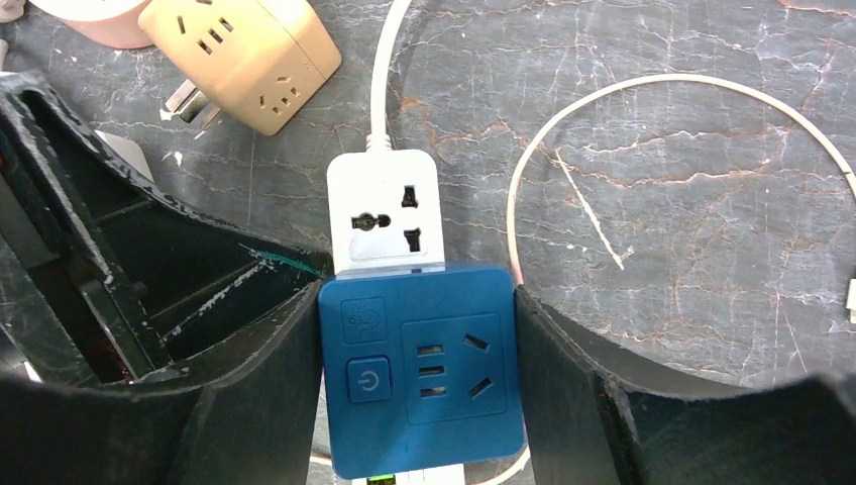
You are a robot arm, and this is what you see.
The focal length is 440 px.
Query: Which of the dark blue plug adapter located at (417, 320) or the beige adapter located at (250, 47) sits with a smaller gap to the image's lower border?
A. the beige adapter
B. the dark blue plug adapter
Result: B. the dark blue plug adapter
Query: If you index the photo as a matrix with rows counted from the top, does the dark blue plug adapter located at (417, 320) sit in an earlier row than the beige adapter located at (250, 47)?
A. yes
B. no
Result: B. no
Query: If you trim the photo inward from its right edge, which gets cut off first, the beige adapter located at (250, 47) or the dark blue plug adapter located at (417, 320)?
A. the dark blue plug adapter
B. the beige adapter
Result: A. the dark blue plug adapter
